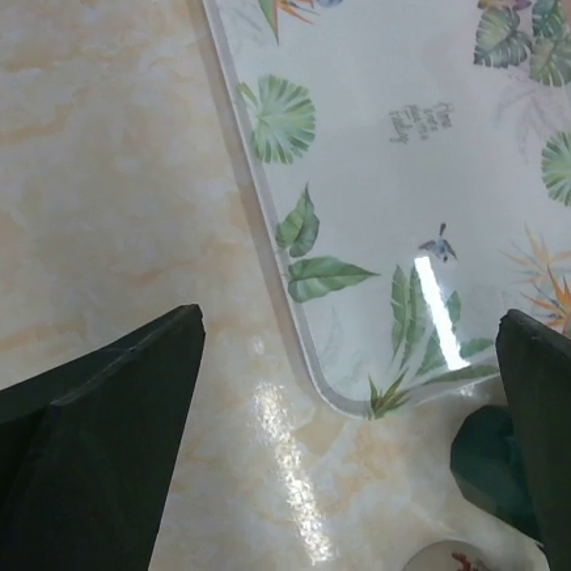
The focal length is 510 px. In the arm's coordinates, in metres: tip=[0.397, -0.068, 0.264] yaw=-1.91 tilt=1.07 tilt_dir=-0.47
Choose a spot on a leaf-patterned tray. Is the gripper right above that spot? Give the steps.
Leaf-patterned tray: pixel (431, 161)
Spot straight below the gripper: (279, 343)
Offset right in the image ≈ 0.120 m
Offset up in the image ≈ 0.146 m
Image right, in the arm's axes = (cos(yaw), sin(yaw)) = (cos(-1.91), sin(-1.91)) = (-0.333, -0.943)
Image up, in the arm's axes = (-sin(yaw), cos(yaw)) = (0.943, -0.333)
Move = offset right * image right + offset up * image up = 0.120 * (-0.333, -0.943) + 0.146 * (0.943, -0.333) = (0.098, -0.162) m
Target = tip + move = (0.397, -0.068) + (0.098, -0.162) = (0.495, -0.230) m
Distance to move = sqrt(0.098^2 + (-0.162)^2) = 0.189 m
Lined up (within 0.02 m)? 0.189 >= 0.02, so no
